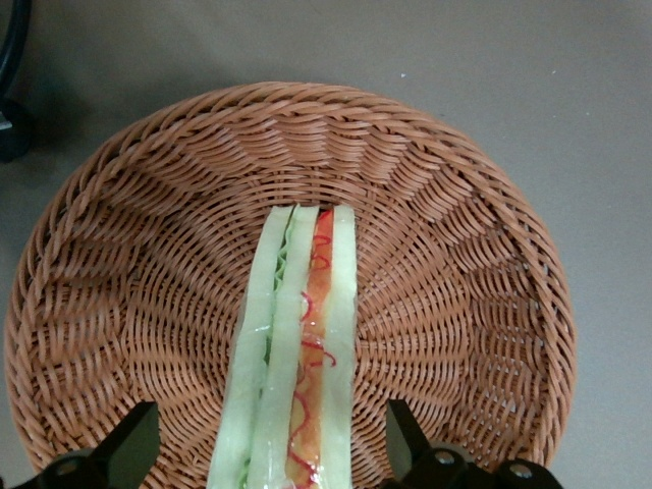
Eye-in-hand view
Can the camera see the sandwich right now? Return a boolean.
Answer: true
